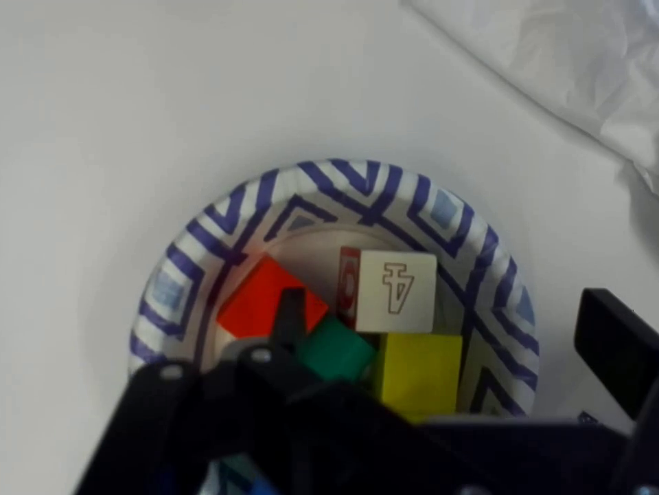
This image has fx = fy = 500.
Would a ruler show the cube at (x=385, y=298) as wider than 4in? nope
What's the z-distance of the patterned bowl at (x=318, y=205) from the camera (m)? 0.195
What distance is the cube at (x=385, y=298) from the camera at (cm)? 20.3
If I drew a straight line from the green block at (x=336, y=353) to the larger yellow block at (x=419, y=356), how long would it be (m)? 0.034
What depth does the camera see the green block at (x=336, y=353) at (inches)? 8.1
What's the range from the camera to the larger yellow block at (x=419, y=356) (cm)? 20.6
